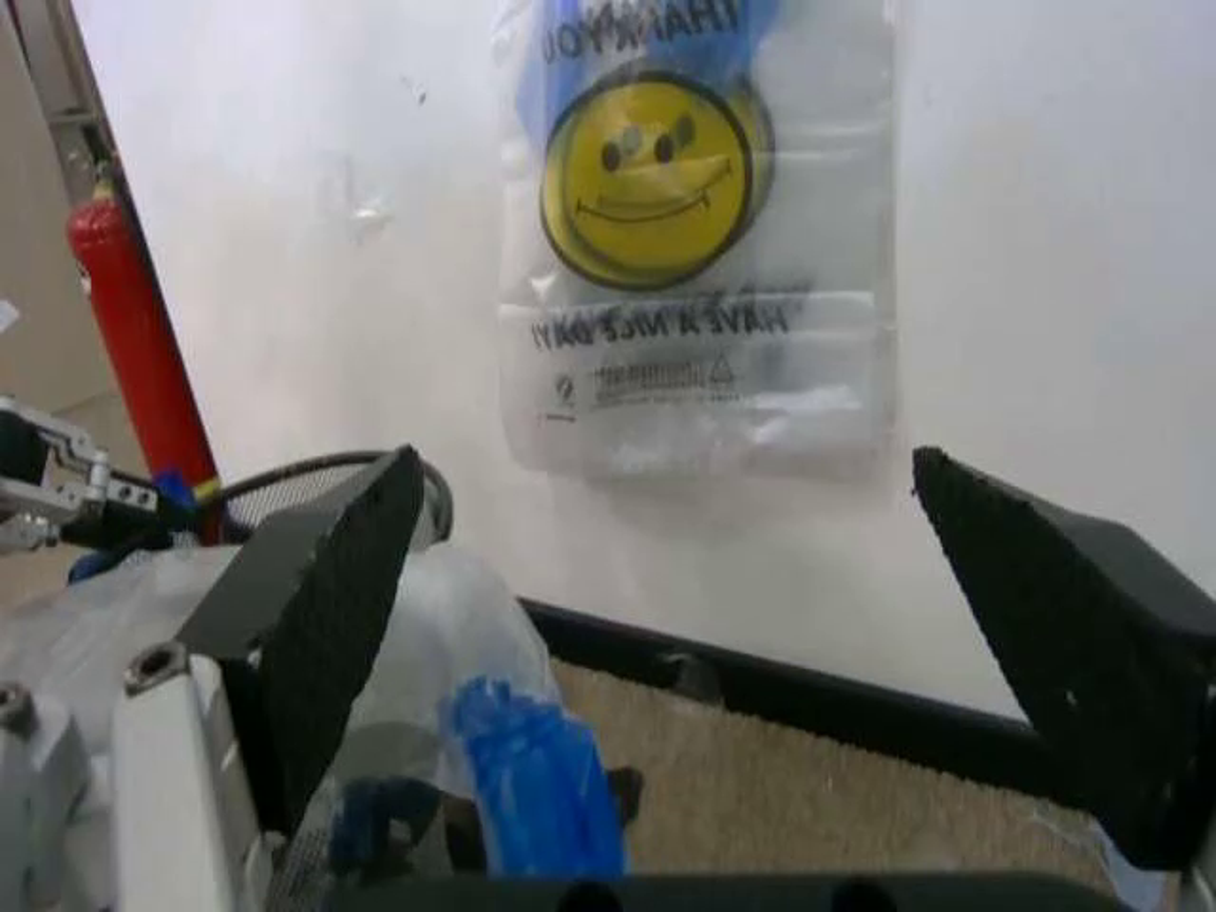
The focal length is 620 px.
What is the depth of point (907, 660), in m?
0.516
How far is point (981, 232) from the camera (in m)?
0.401
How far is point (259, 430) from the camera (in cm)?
83.8
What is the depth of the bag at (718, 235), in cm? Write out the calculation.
True size: about 29.5 cm
Opposite edges: (503, 237), (891, 235)
Size in the image = sqrt((891 - 503)^2 + (237 - 235)^2) = 388 px
Distance = focal length * true size / size in the image = 620 * 29.5 / 388 = 47.1 cm
